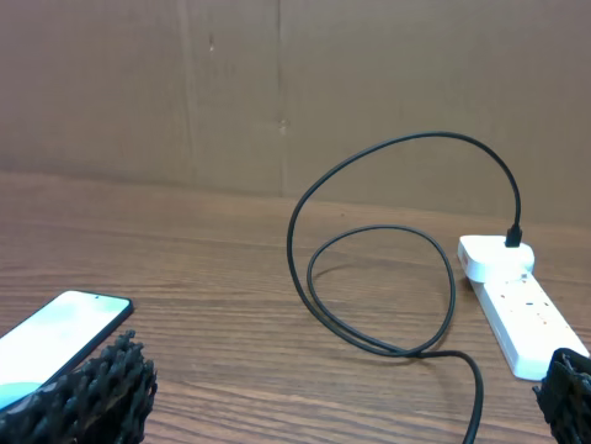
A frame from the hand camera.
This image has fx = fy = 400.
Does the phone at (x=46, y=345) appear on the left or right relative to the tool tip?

left

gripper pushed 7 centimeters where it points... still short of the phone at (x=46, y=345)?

Yep.

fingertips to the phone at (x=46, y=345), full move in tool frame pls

Left by 25.2 centimeters; down by 15.6 centimeters; forward by 17.8 centimeters.

